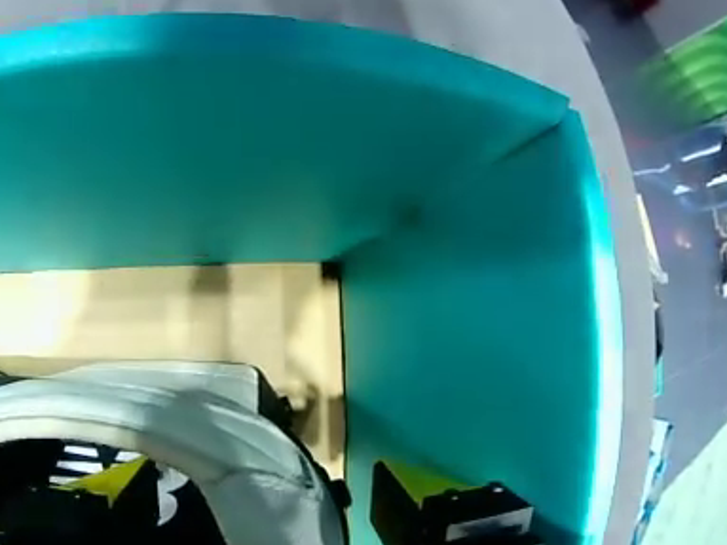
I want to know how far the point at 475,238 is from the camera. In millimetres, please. About 97 millimetres.
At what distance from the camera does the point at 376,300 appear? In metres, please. Around 0.149 metres.
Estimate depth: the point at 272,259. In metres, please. Its depth is about 0.166 metres.
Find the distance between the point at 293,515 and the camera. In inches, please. The point at 293,515 sits about 2.8 inches away.
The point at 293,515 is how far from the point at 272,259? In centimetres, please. I'd say 11.3 centimetres.
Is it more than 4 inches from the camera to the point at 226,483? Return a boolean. false
